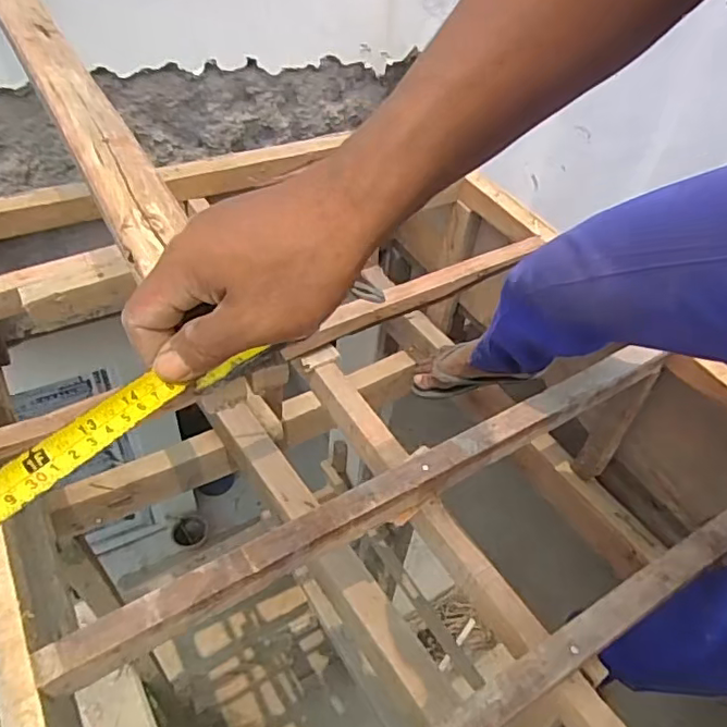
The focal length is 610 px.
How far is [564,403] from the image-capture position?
799 millimetres

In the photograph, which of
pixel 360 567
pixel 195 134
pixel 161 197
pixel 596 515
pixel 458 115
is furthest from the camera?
pixel 195 134

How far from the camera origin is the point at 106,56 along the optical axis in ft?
3.48

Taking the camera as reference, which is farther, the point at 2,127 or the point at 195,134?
the point at 195,134

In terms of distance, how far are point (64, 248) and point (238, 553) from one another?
0.77m

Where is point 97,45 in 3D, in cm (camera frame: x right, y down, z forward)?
(-45.2, -54.1, 104.1)

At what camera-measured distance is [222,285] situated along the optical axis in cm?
26.9

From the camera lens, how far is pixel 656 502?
41.75 inches

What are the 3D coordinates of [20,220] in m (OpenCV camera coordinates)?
(-0.565, -0.235, 1.007)

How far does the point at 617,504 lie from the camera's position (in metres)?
1.09

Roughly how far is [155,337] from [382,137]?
14.3 centimetres

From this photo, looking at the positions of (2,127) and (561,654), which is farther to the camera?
(2,127)

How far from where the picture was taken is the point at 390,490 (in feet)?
2.26

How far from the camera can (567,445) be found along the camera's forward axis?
114.1 cm

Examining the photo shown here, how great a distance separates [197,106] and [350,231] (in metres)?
1.08

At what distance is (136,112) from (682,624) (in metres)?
1.18

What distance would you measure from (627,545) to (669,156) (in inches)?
63.09

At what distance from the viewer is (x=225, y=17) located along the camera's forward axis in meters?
1.11

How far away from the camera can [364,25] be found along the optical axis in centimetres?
122.0

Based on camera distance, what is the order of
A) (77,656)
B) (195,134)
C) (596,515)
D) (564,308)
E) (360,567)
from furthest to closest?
(195,134) → (596,515) → (360,567) → (564,308) → (77,656)

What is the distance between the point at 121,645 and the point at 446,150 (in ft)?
1.76

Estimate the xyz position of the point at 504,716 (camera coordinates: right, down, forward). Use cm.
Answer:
(12.5, 31.4, 54.5)

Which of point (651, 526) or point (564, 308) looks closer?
point (564, 308)
